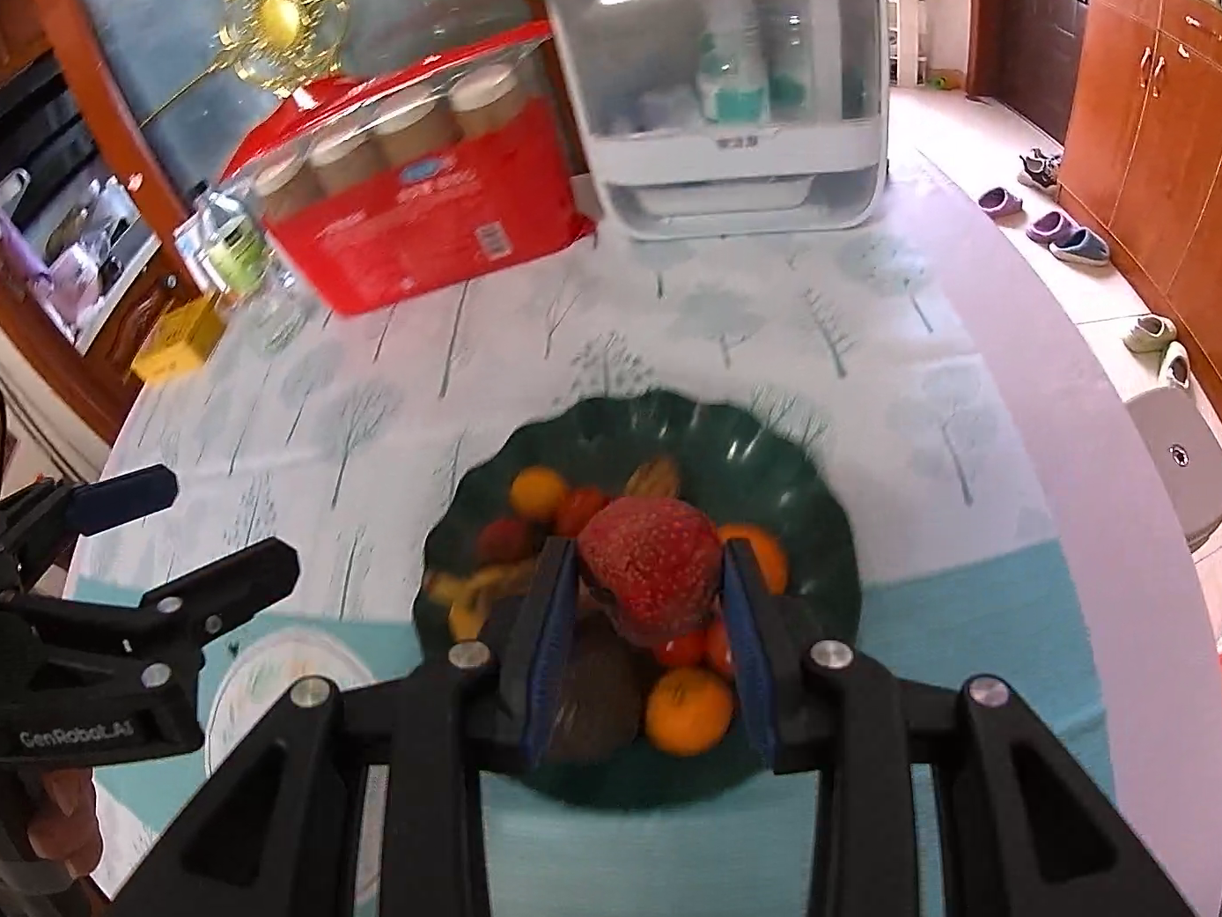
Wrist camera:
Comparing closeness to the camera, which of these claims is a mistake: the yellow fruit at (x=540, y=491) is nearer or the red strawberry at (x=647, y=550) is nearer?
The yellow fruit is nearer
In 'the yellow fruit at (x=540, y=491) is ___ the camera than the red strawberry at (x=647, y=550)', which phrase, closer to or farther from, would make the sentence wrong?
Closer to
